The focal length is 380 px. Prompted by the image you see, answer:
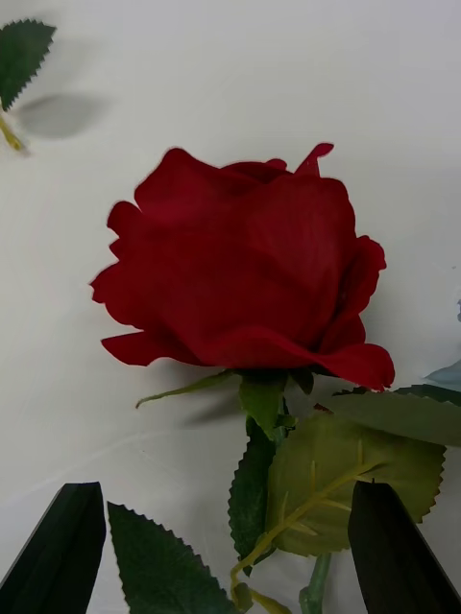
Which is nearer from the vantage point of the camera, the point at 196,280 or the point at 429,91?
the point at 196,280

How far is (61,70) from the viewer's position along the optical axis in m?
0.18

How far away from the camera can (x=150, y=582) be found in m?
0.11

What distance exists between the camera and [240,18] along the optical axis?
18.1cm

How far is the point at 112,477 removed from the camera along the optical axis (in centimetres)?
14.6

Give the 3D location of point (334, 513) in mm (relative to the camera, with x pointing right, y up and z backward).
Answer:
(32, -62, -111)

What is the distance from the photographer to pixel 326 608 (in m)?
0.13

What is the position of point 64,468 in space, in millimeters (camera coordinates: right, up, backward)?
(-65, -64, -148)

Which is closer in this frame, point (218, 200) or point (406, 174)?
point (218, 200)

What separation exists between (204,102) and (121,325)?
11.0 cm

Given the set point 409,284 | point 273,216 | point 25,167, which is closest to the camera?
point 273,216

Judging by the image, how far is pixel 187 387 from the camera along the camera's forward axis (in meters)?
0.15

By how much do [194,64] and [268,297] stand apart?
5.61 inches

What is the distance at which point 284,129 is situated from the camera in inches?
6.61

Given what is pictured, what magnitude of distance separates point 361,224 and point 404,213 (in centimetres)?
1.9

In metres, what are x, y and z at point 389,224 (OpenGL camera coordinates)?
(0.067, 0.035, -0.156)

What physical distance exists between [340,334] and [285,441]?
1.70 inches

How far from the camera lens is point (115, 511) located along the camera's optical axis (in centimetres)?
11.5

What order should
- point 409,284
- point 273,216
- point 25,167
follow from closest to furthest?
1. point 273,216
2. point 409,284
3. point 25,167

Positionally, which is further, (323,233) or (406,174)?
(406,174)

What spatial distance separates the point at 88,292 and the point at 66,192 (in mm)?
49

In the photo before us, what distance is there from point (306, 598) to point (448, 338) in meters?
0.11

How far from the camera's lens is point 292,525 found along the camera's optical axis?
0.12 m
